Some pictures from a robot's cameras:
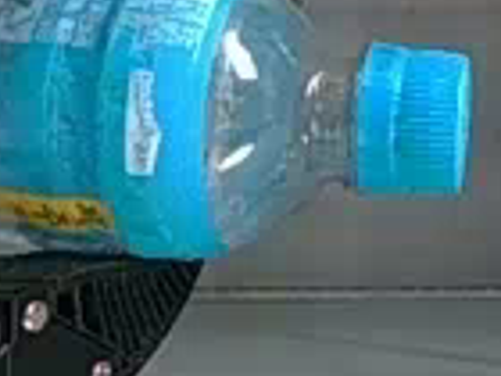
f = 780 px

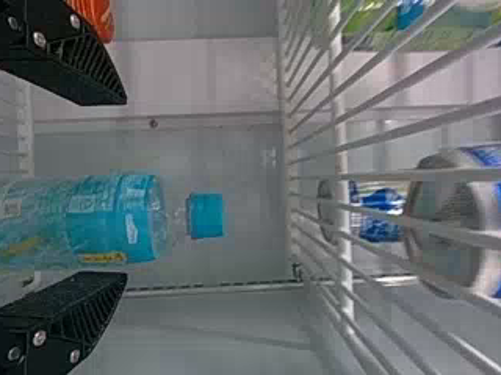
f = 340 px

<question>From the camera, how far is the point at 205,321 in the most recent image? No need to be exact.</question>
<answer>About 28 centimetres.</answer>
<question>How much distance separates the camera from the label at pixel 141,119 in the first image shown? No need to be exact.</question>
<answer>About 15 centimetres.</answer>
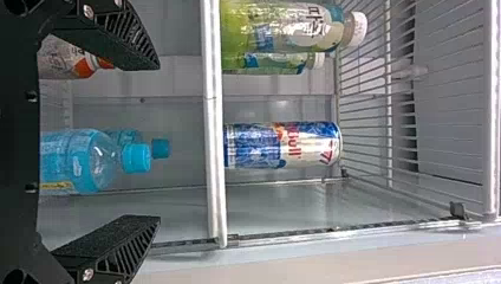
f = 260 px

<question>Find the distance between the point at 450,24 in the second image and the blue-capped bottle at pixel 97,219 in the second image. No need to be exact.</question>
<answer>About 27 centimetres.</answer>
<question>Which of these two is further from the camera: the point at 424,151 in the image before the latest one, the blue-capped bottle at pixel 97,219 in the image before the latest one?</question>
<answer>The point at 424,151 in the image before the latest one.</answer>
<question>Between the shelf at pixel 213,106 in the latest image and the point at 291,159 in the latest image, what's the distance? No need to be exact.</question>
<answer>About 11 centimetres.</answer>
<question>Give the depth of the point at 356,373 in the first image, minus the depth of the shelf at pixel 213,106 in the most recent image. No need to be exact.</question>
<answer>12 centimetres.</answer>
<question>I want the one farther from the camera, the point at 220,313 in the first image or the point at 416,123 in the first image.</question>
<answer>The point at 220,313 in the first image.</answer>
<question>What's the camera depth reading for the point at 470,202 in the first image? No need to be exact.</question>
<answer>About 48 centimetres.</answer>
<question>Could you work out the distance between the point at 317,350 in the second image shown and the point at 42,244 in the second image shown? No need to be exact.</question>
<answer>About 19 centimetres.</answer>
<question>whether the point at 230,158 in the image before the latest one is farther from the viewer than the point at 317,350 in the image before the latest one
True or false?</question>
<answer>True.</answer>
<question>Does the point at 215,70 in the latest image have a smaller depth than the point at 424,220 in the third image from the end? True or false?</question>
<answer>True.</answer>
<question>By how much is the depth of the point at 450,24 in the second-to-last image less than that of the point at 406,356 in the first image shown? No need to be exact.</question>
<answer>12 centimetres.</answer>
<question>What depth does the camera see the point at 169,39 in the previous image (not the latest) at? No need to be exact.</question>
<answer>About 38 centimetres.</answer>
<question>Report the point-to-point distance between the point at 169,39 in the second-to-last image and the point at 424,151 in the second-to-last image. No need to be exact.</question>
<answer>About 33 centimetres.</answer>
